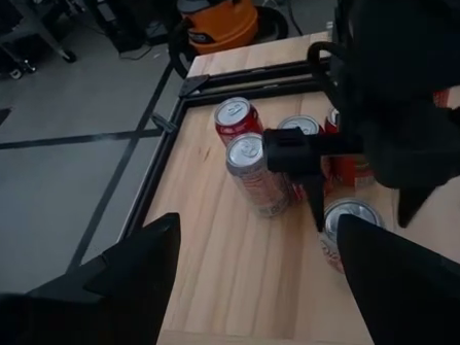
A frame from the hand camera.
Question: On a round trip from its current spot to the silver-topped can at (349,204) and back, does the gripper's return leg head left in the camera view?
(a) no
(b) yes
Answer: (b) yes

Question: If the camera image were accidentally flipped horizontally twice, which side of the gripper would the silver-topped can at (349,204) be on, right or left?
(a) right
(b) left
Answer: (a) right

